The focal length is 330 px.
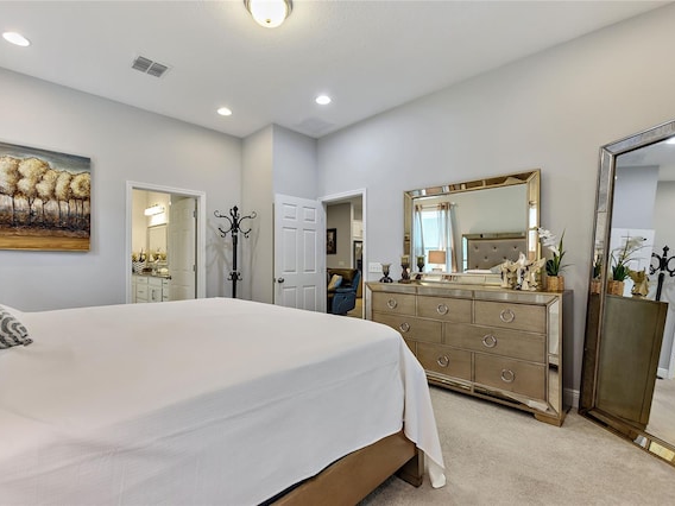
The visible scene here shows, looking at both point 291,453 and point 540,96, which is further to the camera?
point 540,96

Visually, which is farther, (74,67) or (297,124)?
(297,124)

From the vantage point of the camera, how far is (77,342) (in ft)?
4.46

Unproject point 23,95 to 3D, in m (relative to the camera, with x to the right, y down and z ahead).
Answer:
(-3.01, -1.51, 3.07)

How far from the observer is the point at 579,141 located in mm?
2693

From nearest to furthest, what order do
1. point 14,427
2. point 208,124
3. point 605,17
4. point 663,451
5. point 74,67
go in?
point 14,427 → point 663,451 → point 605,17 → point 74,67 → point 208,124

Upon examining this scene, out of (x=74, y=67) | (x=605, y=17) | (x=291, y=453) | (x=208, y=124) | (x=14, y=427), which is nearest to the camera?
(x=14, y=427)

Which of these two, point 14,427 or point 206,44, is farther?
point 206,44

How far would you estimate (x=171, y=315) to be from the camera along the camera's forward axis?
2.03m

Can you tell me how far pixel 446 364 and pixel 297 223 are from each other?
2.53 m

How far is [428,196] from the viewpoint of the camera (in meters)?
3.58

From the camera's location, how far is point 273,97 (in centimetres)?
362

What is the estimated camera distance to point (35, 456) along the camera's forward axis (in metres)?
0.63

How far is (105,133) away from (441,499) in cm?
437

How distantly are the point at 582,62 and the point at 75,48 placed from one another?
4.16m

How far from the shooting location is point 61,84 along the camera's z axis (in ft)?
10.7

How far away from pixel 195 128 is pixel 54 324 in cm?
328

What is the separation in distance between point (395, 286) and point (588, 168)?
1807mm

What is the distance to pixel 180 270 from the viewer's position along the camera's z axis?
15.4ft

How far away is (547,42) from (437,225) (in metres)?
1.75

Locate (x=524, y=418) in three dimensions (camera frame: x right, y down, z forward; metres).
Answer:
(1.34, 1.19, 2.42)

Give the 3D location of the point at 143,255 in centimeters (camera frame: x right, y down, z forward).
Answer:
(-389, 6, 648)

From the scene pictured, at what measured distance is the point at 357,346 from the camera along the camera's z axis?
1386 mm
